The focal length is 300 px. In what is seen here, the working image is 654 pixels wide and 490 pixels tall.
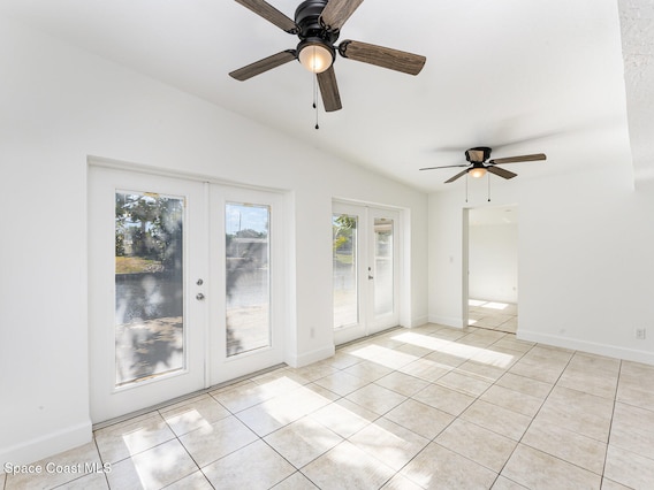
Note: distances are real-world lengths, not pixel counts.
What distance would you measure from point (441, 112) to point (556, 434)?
2821 mm

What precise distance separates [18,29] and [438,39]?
9.22ft

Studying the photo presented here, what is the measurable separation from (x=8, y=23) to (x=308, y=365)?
3.90m

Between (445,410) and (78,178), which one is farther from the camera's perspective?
(445,410)

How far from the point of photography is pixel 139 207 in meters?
2.71

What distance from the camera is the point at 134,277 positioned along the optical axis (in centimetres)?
268

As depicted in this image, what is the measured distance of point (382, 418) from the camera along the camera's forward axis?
2.59m

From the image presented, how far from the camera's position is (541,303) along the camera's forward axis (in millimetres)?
4588

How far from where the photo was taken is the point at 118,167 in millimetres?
2581

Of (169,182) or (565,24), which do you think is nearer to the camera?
(565,24)

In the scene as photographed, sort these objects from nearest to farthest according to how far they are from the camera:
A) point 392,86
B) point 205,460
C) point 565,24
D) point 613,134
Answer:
point 565,24, point 205,460, point 392,86, point 613,134

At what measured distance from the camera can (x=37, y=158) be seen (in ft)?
6.98

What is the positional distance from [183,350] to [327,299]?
1.79m

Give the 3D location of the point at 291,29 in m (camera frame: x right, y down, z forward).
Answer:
(-0.18, -1.08, 1.52)

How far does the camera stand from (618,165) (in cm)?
391

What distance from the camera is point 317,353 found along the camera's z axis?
386cm

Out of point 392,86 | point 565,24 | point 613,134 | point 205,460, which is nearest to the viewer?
point 565,24

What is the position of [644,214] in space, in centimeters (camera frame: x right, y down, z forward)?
(400, -38, 382)

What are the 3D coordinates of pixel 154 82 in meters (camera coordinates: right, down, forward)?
(-1.50, -1.42, 2.64)

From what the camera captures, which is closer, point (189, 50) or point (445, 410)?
point (189, 50)

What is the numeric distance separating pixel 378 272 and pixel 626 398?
10.4 feet

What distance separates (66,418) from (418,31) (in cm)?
357

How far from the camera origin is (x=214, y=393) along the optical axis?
2.99 m
